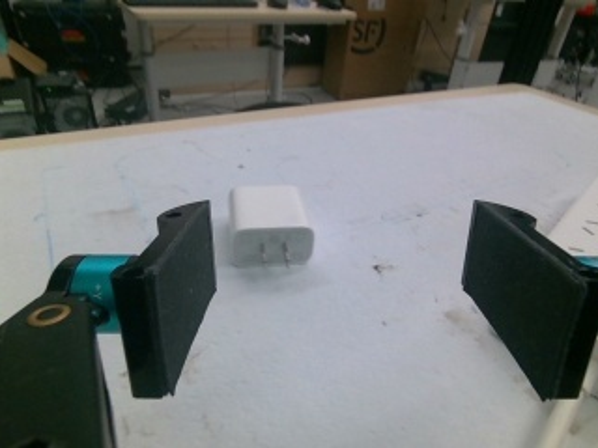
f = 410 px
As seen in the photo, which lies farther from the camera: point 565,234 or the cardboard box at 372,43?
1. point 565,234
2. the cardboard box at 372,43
2.
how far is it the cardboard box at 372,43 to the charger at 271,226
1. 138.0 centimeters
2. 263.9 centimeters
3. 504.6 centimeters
2.
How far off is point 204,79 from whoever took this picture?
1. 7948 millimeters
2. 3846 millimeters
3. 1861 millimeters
3.
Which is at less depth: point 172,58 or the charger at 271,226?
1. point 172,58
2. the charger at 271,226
2.
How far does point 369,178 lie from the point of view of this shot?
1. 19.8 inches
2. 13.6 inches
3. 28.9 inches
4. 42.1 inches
2.
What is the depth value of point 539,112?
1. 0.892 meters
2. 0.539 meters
2.
